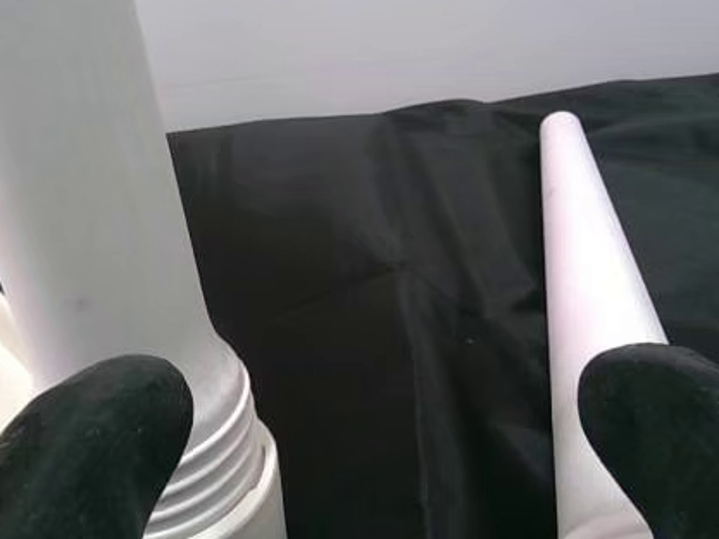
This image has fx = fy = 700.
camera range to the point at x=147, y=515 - 0.08 metres
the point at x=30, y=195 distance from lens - 0.12 metres
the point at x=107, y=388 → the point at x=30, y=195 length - 0.05 metres
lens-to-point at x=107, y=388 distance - 0.08 metres
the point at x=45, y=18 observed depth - 0.11 metres
